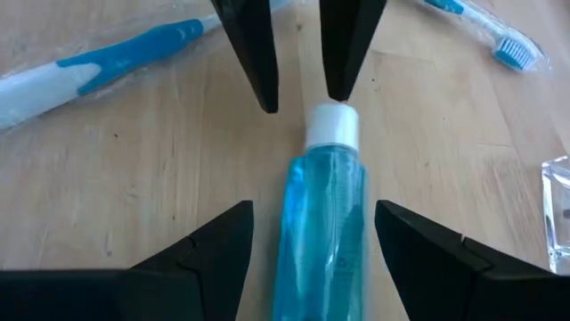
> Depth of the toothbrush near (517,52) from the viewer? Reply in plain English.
Looking through the camera, the toothbrush near (517,52) is about 20.1 cm away.
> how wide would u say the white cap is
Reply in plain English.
The width of the white cap is 2.1 cm.
